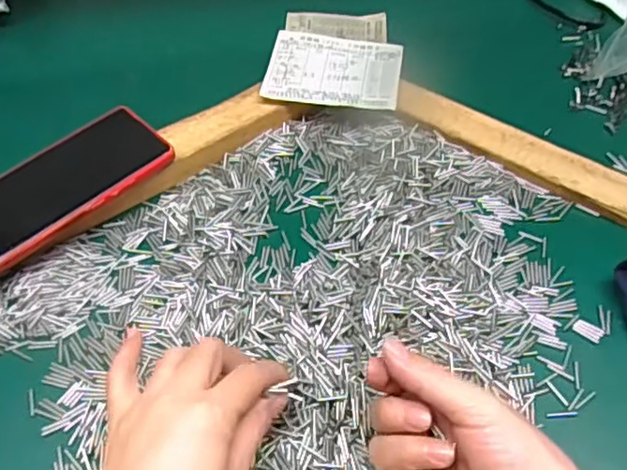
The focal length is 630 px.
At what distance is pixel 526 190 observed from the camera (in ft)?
1.561

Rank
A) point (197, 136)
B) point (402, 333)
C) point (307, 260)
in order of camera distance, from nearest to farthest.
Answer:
point (402, 333)
point (307, 260)
point (197, 136)

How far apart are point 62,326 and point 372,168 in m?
0.252

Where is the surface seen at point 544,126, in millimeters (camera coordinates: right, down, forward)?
(188, -88, 515)

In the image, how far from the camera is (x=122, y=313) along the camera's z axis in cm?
41.9

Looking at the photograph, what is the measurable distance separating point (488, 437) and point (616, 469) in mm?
120

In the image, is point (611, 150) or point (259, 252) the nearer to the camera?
point (259, 252)

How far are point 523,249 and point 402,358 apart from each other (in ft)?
0.601

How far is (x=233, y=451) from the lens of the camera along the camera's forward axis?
0.307m

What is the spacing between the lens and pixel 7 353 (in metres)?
0.403

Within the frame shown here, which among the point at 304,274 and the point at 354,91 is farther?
the point at 354,91

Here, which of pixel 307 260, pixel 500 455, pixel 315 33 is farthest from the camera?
pixel 315 33

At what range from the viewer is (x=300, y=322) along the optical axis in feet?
1.332

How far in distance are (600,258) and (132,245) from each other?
329 millimetres

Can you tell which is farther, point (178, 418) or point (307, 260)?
point (307, 260)

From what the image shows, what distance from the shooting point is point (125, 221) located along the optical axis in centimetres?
46.6

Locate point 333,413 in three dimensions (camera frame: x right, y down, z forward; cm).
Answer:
(1.1, 10.4, 36.6)

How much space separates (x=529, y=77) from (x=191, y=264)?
0.345 metres

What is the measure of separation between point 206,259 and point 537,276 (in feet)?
0.747

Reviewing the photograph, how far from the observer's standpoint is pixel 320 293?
1.367 ft

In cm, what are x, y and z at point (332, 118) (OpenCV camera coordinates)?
(1.6, -9.8, 52.5)

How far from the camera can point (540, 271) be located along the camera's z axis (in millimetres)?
434

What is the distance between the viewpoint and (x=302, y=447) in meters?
0.358
